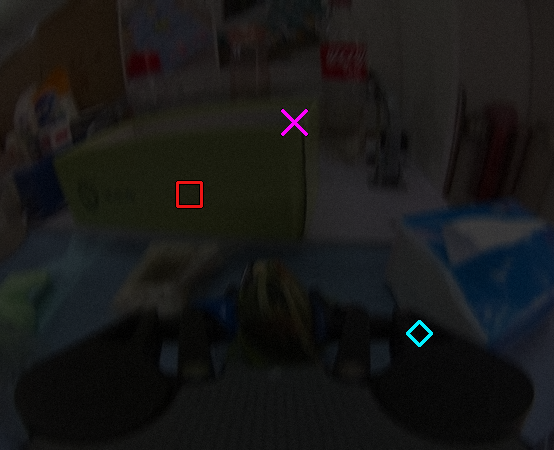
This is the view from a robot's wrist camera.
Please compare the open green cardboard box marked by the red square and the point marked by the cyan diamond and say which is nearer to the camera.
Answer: the point marked by the cyan diamond
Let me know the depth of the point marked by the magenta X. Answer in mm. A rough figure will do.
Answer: 300 mm
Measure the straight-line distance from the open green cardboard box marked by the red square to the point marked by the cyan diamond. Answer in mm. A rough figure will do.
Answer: 181 mm
